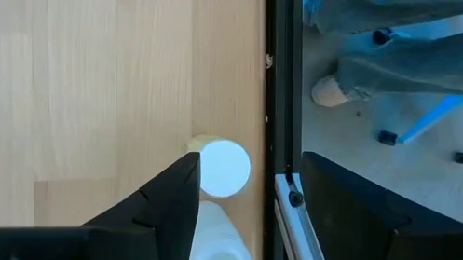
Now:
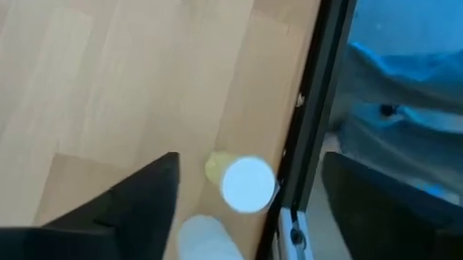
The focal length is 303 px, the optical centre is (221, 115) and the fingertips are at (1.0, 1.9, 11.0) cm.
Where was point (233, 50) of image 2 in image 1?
[185, 29]
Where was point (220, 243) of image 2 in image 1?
[217, 227]
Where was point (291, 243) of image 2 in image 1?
[291, 207]
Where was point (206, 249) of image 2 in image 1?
[205, 235]
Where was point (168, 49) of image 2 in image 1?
[116, 46]
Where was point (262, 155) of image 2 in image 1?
[242, 128]
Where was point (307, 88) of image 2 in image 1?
[273, 47]
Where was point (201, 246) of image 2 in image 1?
[201, 233]
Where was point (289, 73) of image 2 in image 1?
[250, 35]
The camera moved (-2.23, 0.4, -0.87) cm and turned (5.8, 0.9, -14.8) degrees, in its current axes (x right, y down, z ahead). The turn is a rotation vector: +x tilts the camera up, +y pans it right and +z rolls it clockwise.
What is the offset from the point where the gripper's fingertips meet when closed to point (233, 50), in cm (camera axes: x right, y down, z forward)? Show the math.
Same point in image 1: (185, 29)
Lens distortion: small
With the camera's turn undone = (185, 29) rotated by (-5.8, -0.9, 14.8) degrees = (200, 54)
Shift in x = 200 − 233 = -33 px
Pixels from centre = 200 − 221 = -21 px
Depth = (focal length × move right − pixels from centre × move ahead) / shift = (303 × (-2.23) − (-21) × (-0.87)) / (-33) = (-675.69 − 18.27) / (-33) = -693.96 / (-33) = 21.0 cm
Right of the camera = (x − centre x) × depth / focal length = (233 − 221) × 21.0 / 303 = 0.8 cm
Down from the camera = (y − centre y) × depth / focal length = (50 − 115) × 21.0 / 303 = -4.5 cm
From the fingertips = (right, down, depth) − fingertips = (0.8, -4.5, 21.0) − (1.0, 1.9, 11.0) = (-0.2, -6.4, 10.0) cm
Would closing now pinch that exact spot? no
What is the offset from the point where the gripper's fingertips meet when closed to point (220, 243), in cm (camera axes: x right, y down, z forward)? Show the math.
Same point in image 1: (217, 227)
Lens distortion: small
With the camera's turn undone = (217, 227) rotated by (-5.8, -0.9, 14.8) degrees = (178, 257)
Shift in x = 178 − 220 = -42 px
Pixels from centre = 178 − 221 = -43 px
Depth = (focal length × move right − pixels from centre × move ahead) / shift = (303 × (-2.23) − (-43) × (-0.87)) / (-42) = (-675.69 − 37.41) / (-42) = -713.1 / (-42) = 17.0 cm
Right of the camera = (x − centre x) × depth / focal length = (220 − 221) × 17.0 / 303 = -0.1 cm
Down from the camera = (y − centre y) × depth / focal length = (243 − 115) × 17.0 / 303 = 7.2 cm
From the fingertips = (right, down, depth) − fingertips = (-0.1, 7.2, 17.0) − (1.0, 1.9, 11.0) = (-1.1, 5.3, 6.0) cm
Would closing now pinch that exact spot? no
